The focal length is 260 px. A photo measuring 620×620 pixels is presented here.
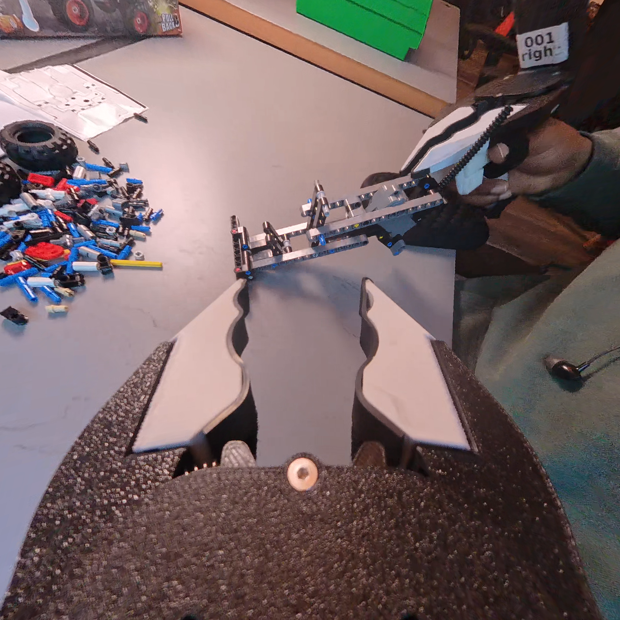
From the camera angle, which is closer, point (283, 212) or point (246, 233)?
point (246, 233)

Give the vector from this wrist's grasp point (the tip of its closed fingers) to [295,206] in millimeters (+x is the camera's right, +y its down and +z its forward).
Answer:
(-18, -113, 169)

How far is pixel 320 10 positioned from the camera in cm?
56.5

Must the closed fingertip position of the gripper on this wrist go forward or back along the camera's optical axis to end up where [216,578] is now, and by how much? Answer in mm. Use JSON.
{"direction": "back", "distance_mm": 113}

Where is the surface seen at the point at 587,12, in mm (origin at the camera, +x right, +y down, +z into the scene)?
(222, -238, 208)

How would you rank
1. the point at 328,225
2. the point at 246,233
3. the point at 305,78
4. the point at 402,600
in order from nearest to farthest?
the point at 402,600 < the point at 328,225 < the point at 246,233 < the point at 305,78

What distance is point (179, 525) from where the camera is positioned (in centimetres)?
4.5

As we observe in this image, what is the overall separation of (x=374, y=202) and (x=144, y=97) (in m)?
0.378

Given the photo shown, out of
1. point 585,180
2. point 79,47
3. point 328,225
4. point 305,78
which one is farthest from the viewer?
point 305,78

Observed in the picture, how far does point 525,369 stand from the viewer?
204mm

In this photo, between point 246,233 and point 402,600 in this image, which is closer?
point 402,600

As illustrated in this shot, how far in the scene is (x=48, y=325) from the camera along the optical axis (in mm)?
194

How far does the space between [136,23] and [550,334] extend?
0.707 meters

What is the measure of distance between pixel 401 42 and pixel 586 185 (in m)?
0.546

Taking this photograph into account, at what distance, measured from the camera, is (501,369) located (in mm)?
217

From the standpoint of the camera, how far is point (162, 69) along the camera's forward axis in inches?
15.87

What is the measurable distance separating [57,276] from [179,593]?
25.4cm

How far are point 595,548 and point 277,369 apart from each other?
0.718 feet

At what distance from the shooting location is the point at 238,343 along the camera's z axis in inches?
3.87

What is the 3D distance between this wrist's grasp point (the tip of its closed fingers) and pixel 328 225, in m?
0.083

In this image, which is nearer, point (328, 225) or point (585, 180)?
point (328, 225)

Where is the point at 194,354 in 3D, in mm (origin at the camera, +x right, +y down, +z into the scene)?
(-38, 15, 86)

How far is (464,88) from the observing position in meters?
2.946

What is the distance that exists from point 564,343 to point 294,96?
52.9cm

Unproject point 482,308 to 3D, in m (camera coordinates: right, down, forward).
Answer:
(0.197, -0.002, 0.298)

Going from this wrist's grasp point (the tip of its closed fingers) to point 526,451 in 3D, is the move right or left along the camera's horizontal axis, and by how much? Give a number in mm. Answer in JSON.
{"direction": "right", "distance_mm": 50}

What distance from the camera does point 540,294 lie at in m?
0.253
